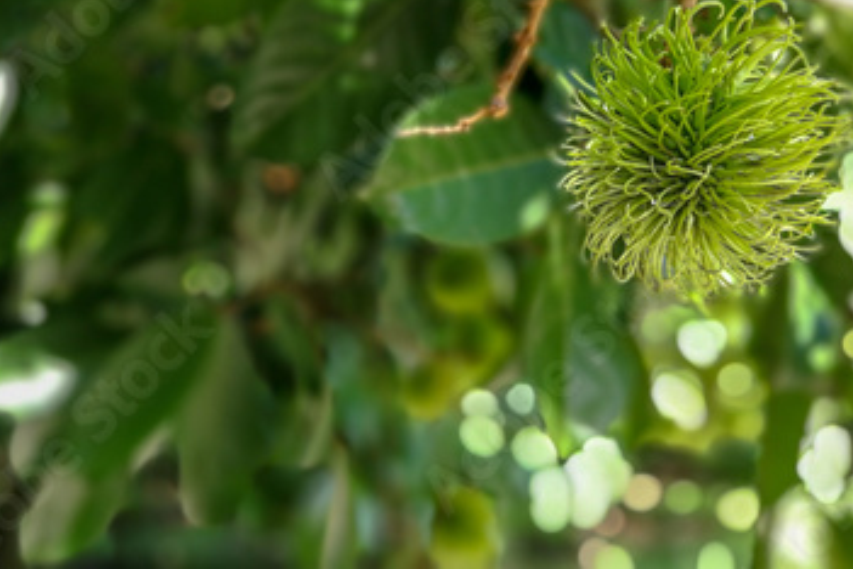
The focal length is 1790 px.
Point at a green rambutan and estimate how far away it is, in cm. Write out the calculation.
Pixel: (703, 149)
Opposite edges: (645, 280), (769, 1)
Size in the image = √((769 − 645)² + (280 − 1)²) = 305 px
Physical size ≈ 6.5 cm
Distance from the camera = focal length × physical size ÷ size in the image = 1790 × 6.5 ÷ 305 = 38.1 cm
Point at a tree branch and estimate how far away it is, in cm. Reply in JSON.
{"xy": [538, 1], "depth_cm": 35.9}
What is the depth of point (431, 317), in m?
0.588
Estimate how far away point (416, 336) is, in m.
0.581
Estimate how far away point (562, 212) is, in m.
0.455
